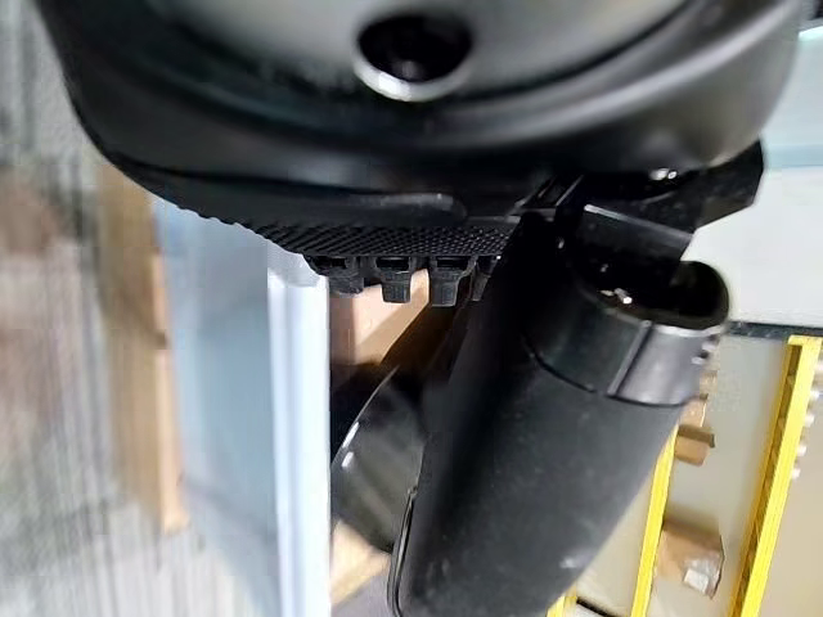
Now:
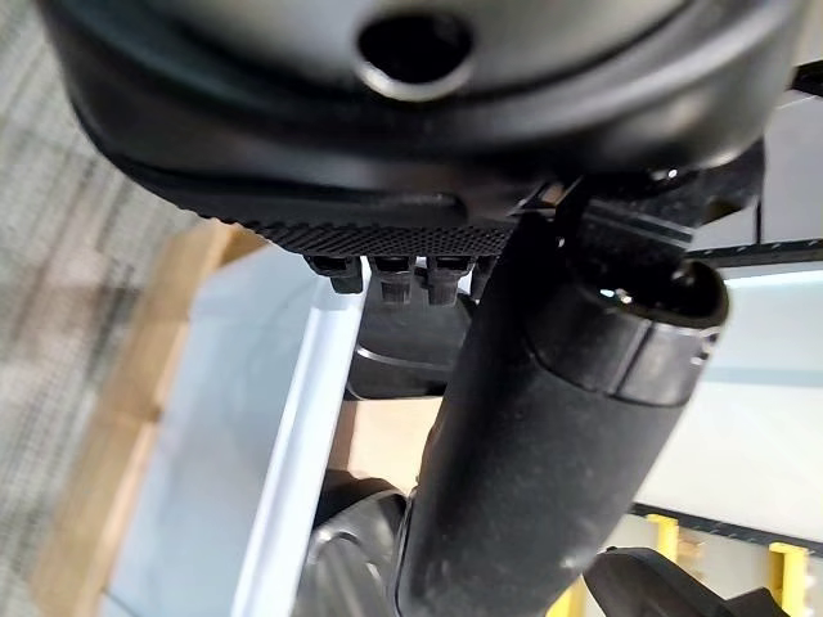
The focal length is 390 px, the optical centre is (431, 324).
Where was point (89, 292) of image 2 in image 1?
out of view
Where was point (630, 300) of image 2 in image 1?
on the gripper
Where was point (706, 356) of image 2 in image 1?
on the gripper
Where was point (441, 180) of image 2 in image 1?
on the gripper
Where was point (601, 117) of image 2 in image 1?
on the gripper
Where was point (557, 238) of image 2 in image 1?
on the gripper
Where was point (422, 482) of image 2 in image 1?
on the gripper
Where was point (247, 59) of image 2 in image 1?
on the gripper
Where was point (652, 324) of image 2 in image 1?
on the gripper
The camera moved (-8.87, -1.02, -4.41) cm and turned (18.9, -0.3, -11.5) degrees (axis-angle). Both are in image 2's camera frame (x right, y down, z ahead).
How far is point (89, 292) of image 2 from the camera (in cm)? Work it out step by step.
Same point in image 1: out of view, so can't triangulate
Depth ~ 51.8 cm
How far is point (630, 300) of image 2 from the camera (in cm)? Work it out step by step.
Same point in image 1: it moves with the camera, so can't triangulate
Depth ~ 5.7 cm
